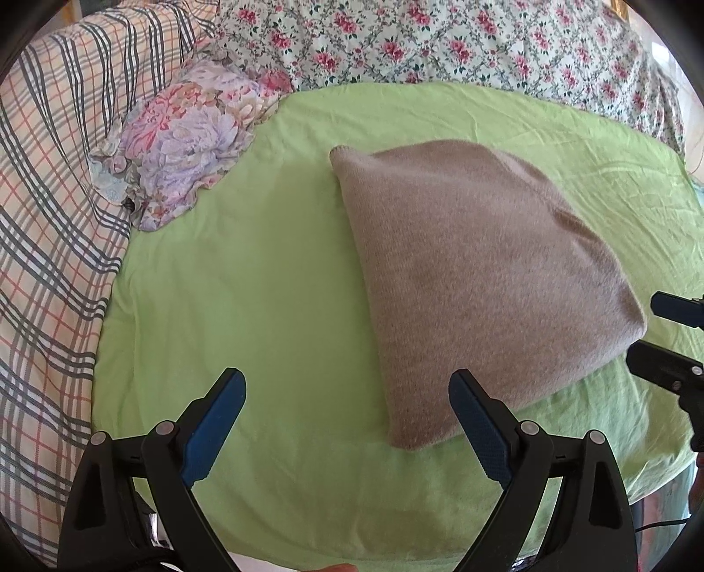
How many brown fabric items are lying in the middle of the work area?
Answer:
One
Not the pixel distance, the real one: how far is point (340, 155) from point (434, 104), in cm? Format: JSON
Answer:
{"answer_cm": 27.5}
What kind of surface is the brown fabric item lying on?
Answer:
A green cloth or sheet
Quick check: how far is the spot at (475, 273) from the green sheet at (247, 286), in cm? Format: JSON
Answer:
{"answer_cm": 19.1}
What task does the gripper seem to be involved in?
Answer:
Handling or folding cloth
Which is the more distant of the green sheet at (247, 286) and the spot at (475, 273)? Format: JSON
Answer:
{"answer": "green sheet"}
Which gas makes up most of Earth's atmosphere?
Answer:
Nitrogen
